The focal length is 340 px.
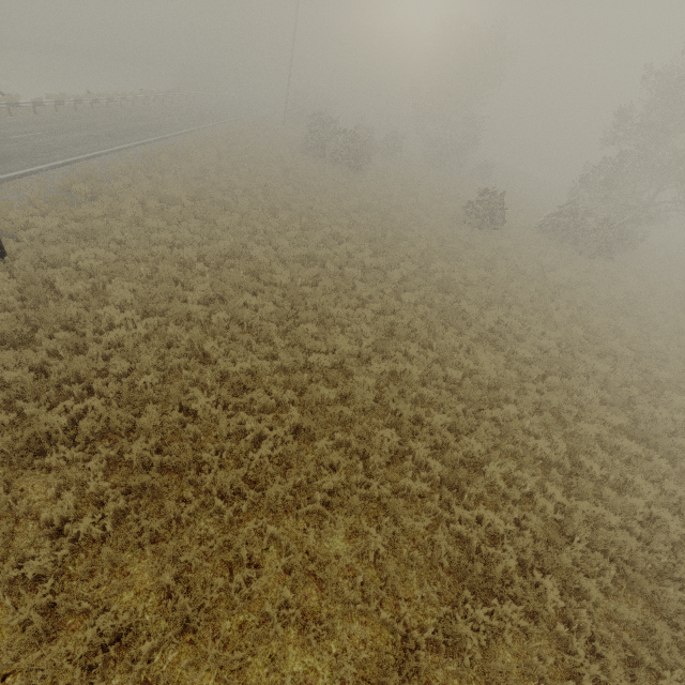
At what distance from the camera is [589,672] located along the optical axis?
5148 mm

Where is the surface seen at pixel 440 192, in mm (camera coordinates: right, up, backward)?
(8538, 13110, -29859)

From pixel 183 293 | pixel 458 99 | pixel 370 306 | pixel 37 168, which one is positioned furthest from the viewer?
pixel 458 99

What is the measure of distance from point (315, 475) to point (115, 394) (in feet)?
15.3

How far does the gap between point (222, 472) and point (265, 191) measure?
1899 cm

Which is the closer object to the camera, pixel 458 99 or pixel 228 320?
pixel 228 320

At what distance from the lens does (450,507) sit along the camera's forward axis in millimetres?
7234

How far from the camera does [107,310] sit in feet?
29.8

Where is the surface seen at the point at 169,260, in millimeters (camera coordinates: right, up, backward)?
(-6115, 2897, -12117)

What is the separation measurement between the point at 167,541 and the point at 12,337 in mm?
6355

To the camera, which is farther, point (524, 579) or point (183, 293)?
point (183, 293)

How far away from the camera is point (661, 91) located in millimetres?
23328

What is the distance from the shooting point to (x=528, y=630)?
5.66 m

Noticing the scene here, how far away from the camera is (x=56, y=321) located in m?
8.59

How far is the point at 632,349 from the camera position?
1431cm

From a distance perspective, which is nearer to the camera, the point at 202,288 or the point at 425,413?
the point at 425,413

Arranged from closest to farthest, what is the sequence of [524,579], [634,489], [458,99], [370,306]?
[524,579], [634,489], [370,306], [458,99]

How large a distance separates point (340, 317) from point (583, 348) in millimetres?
10235

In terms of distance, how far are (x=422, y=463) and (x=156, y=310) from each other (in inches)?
333

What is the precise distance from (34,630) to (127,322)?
259 inches
